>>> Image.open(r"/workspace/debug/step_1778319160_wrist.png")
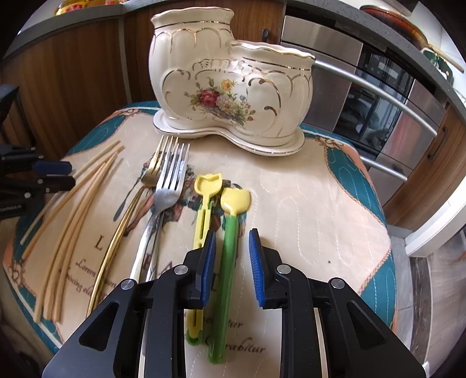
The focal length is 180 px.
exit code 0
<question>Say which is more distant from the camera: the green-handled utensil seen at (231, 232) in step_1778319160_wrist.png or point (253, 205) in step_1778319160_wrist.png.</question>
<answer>Point (253, 205) in step_1778319160_wrist.png.</answer>
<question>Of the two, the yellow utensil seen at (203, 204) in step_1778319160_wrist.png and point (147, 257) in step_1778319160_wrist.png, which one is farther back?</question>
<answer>The yellow utensil seen at (203, 204) in step_1778319160_wrist.png is farther.</answer>
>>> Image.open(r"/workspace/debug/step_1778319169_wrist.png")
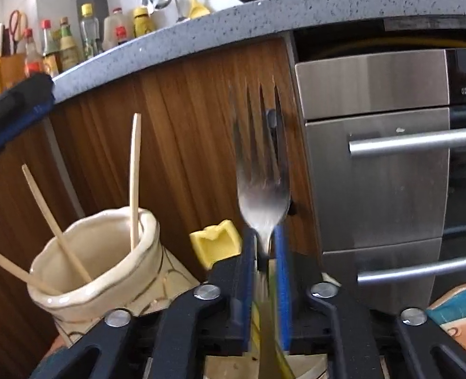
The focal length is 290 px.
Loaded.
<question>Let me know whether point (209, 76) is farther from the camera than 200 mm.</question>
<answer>yes</answer>
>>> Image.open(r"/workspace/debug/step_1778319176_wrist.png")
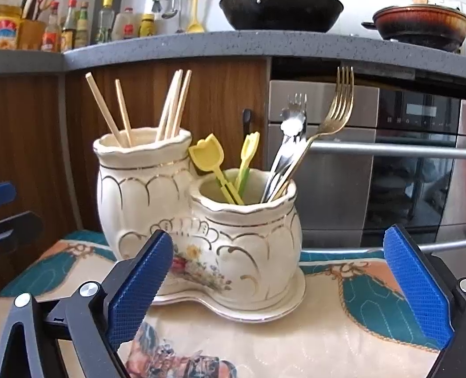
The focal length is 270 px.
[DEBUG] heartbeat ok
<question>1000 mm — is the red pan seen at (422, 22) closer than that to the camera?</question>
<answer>yes</answer>
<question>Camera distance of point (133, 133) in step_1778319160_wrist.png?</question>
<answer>It's 208 mm away.</answer>
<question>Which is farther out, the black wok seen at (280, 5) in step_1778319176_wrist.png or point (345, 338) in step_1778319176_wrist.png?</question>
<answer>My answer is the black wok seen at (280, 5) in step_1778319176_wrist.png.</answer>
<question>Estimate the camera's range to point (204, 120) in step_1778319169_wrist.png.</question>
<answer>Roughly 390 mm.</answer>
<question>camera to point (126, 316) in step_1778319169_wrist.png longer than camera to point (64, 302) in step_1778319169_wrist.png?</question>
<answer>no</answer>
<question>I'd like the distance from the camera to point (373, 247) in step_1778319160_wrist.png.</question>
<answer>About 126 mm from the camera.</answer>
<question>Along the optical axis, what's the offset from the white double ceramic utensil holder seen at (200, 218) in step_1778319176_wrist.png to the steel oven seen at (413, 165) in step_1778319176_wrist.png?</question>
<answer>Approximately 252 mm.</answer>
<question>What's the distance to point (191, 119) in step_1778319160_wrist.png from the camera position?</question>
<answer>I'd say 174 mm.</answer>
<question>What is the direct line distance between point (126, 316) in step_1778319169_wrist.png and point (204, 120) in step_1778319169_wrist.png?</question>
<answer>Best guess: 344 mm.</answer>
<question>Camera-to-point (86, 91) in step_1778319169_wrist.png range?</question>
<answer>That's 426 mm.</answer>
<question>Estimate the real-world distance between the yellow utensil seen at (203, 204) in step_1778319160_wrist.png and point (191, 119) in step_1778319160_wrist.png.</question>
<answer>Close to 94 mm.</answer>
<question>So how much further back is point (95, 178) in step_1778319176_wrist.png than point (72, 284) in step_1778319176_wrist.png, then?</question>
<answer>Around 327 mm, I think.</answer>
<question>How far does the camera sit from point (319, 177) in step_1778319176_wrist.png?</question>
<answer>The depth is 485 mm.</answer>
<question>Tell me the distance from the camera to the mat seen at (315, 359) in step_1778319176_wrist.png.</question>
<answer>The depth is 172 mm.</answer>
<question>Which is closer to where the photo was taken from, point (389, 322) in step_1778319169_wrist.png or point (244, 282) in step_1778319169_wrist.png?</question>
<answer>Point (389, 322) in step_1778319169_wrist.png is closer.</answer>
